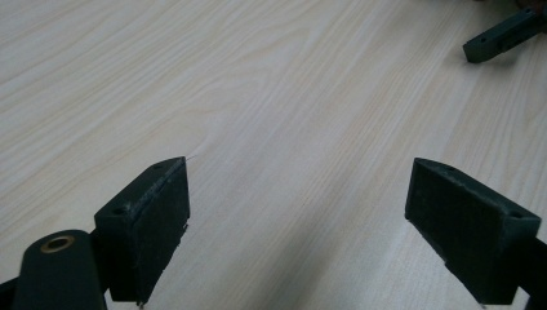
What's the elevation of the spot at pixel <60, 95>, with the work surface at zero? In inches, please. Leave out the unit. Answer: 0.0
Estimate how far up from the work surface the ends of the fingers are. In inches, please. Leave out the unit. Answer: 1.8
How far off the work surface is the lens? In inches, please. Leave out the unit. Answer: 5.8
